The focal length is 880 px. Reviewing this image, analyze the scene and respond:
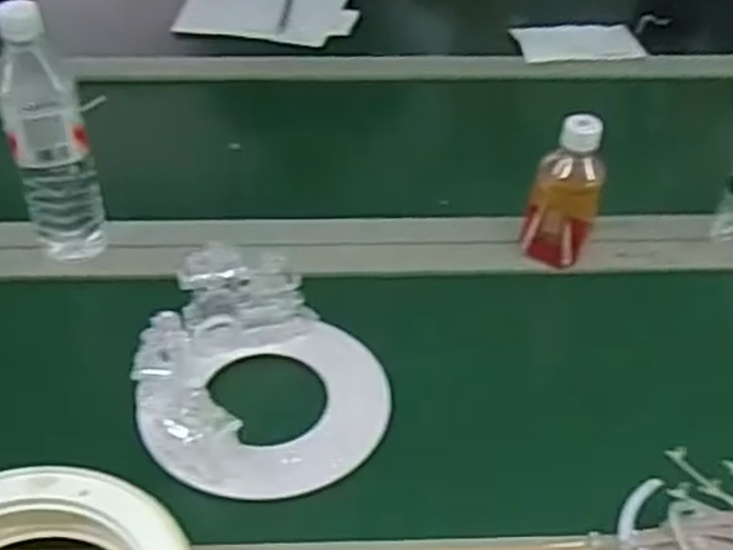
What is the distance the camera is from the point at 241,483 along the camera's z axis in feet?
2.072

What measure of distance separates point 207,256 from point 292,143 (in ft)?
1.862

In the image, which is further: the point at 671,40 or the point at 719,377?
the point at 671,40

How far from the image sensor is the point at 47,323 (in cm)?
82.0

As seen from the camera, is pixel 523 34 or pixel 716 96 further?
pixel 716 96

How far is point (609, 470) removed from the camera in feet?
2.738

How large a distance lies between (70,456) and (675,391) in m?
0.586

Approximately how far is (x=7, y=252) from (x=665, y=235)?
633 millimetres

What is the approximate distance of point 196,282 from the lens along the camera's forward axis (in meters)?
0.690

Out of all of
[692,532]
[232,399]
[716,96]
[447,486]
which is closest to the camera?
[692,532]

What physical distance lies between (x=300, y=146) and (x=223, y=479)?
27.31 inches

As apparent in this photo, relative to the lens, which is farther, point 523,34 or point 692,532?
point 523,34

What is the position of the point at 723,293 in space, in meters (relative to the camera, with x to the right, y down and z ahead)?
(0.335, 0.020, 0.840)

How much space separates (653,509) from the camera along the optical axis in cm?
58.6

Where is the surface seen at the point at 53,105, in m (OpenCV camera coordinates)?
(-0.255, -0.135, 0.738)

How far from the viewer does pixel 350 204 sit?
1302 millimetres

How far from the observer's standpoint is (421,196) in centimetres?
132.7

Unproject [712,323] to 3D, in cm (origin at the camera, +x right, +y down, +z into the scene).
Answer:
(32.7, 4.8, 83.9)

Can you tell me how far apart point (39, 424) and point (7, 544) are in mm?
280

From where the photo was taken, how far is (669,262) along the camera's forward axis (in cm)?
84.7

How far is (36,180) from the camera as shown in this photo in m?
0.753

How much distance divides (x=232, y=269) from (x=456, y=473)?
0.291 meters

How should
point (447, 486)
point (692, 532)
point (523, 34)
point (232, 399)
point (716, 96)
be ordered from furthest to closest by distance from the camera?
point (716, 96) → point (523, 34) → point (447, 486) → point (232, 399) → point (692, 532)
